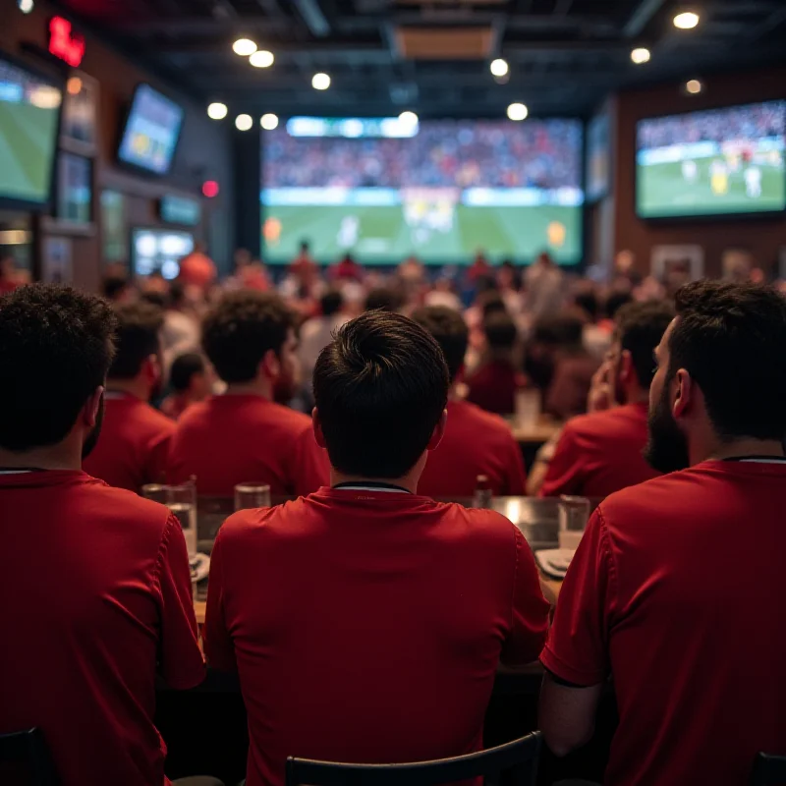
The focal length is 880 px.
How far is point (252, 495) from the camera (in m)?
2.15
